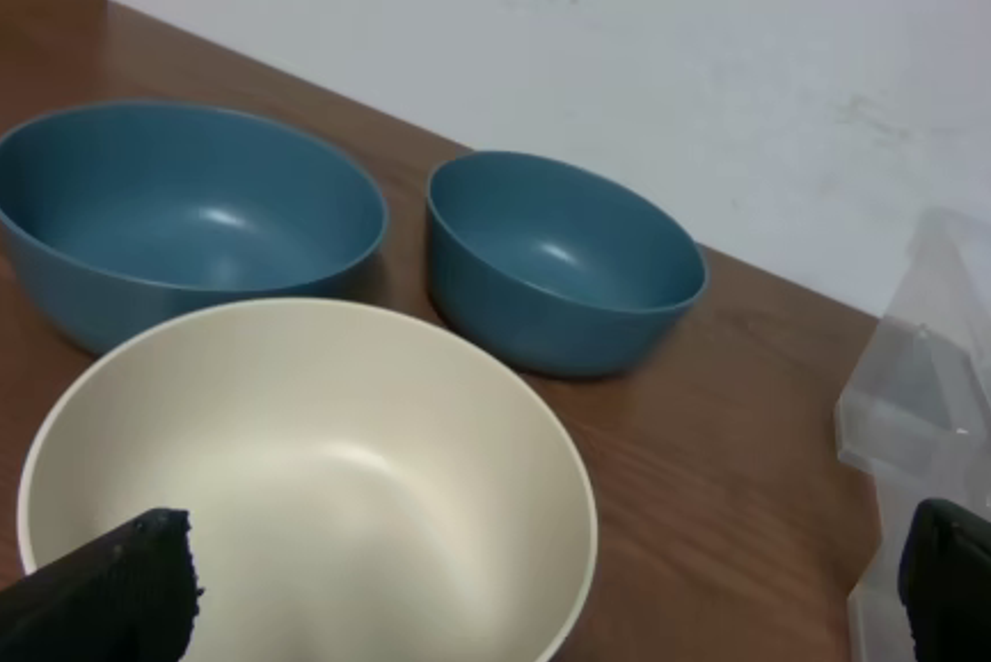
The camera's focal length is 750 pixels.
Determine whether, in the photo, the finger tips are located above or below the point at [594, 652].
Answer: above
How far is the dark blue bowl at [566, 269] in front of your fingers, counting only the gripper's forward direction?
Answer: 375 mm
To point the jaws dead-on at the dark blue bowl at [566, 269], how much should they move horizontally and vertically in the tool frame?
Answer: 21 mm to the right / 138 mm down
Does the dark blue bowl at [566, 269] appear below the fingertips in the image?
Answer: no
